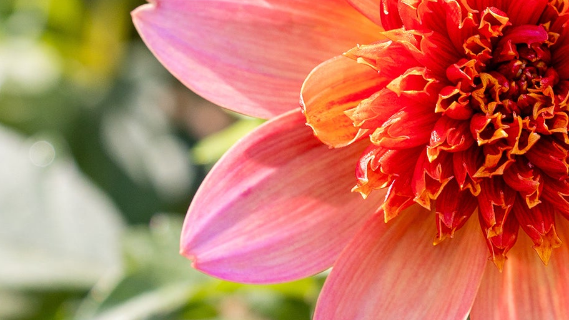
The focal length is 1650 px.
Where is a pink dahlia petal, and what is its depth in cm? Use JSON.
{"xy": [246, 32], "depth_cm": 20.2}
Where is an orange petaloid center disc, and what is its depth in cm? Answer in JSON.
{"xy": [523, 82], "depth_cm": 20.5}
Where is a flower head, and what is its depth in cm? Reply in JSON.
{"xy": [494, 87], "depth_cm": 20.4}
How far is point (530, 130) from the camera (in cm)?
20.3
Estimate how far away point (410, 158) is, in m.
0.201
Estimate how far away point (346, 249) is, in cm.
20.3
